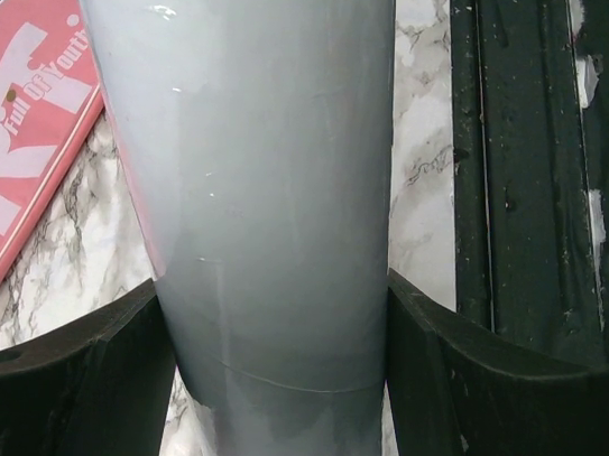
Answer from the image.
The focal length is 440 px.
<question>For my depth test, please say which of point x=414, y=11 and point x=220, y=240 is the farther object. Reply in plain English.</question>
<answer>Point x=414, y=11 is farther.</answer>
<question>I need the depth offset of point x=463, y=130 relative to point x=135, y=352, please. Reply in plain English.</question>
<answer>8.5 in behind.</answer>
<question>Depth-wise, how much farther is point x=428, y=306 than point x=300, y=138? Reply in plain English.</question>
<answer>About 1.2 in further away.</answer>
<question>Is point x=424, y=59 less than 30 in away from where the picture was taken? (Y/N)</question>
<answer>Y</answer>
